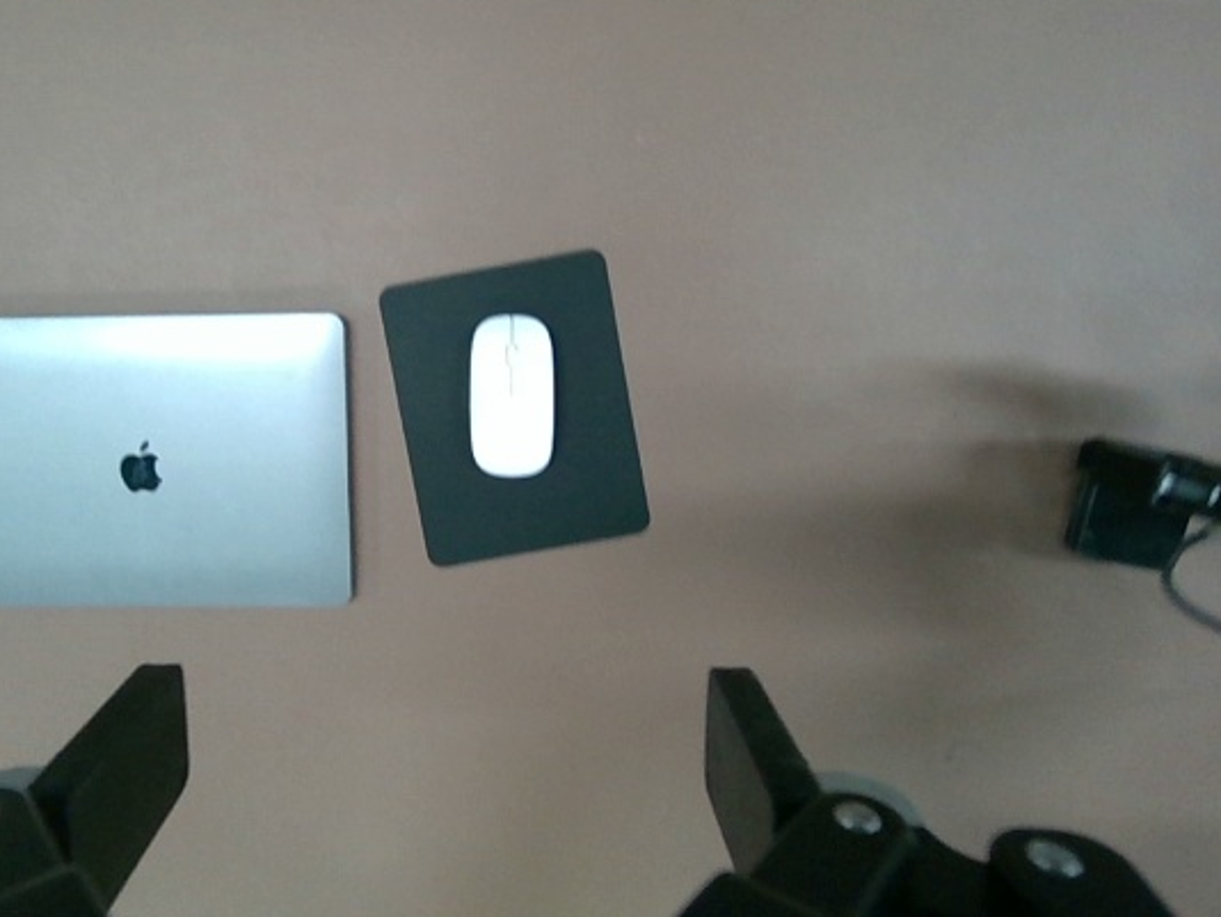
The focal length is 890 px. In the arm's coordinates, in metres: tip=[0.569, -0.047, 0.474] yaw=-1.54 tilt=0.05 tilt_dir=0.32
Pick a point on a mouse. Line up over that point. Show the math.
Mouse: pixel (511, 355)
Spot straight below the gripper: (496, 440)
Offset right in the picture ≈ 0.011 m
Offset up in the picture ≈ 0.059 m
Picture right, in the arm's axes = (cos(yaw), sin(yaw)) = (cos(-1.54), sin(-1.54)) = (0.031, -1.000)
Picture up, in the arm's axes = (-sin(yaw), cos(yaw)) = (1.000, 0.031)
Move = offset right × picture right + offset up × picture up = 0.011 × (0.031, -1.000) + 0.059 × (1.000, 0.031) = (0.059, -0.009) m
Target = tip + move = (0.569, -0.047) + (0.059, -0.009) = (0.628, -0.056) m
Length of the move = √(0.059² + (-0.009)²) = 0.060 m
Already lined up (within 0.02 m)? 0.060 ≥ 0.02, so no
